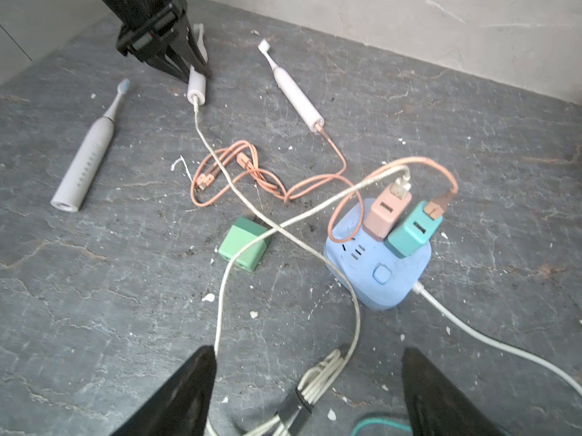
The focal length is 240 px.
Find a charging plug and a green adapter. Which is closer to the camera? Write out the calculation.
Charging plug: at (389, 206), depth ≈ 23.0 cm
Green adapter: at (246, 229), depth ≈ 26.9 cm
Compare the depths: 23.0 < 26.9
Closer: charging plug
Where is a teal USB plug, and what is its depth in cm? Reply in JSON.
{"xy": [413, 232], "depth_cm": 21.6}
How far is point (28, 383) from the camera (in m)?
0.221
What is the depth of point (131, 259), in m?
0.275
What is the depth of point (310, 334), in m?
0.249
